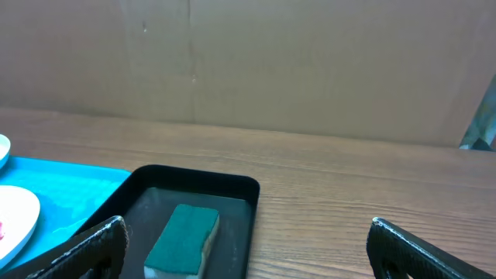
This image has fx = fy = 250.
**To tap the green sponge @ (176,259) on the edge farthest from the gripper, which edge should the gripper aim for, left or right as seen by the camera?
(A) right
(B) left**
(B) left

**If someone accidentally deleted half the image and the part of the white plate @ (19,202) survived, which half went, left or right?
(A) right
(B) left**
(A) right

